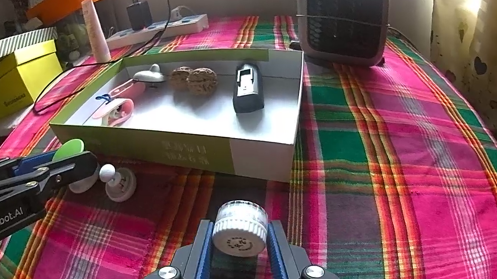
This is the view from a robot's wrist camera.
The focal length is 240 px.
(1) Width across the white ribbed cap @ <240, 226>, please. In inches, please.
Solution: About 1.0in across.
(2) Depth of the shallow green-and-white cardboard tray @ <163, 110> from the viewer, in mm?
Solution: 230mm, roughly.
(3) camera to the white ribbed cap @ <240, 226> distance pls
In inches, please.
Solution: 4.1in or so.
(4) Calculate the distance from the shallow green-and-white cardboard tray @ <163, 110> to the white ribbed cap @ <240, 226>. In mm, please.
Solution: Around 170mm, point to point.
